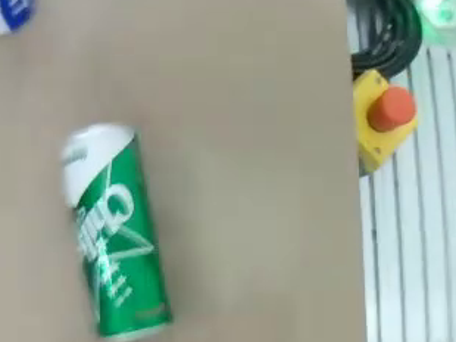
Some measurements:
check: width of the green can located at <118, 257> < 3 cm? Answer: Nope
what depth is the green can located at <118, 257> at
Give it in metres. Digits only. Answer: 0.318
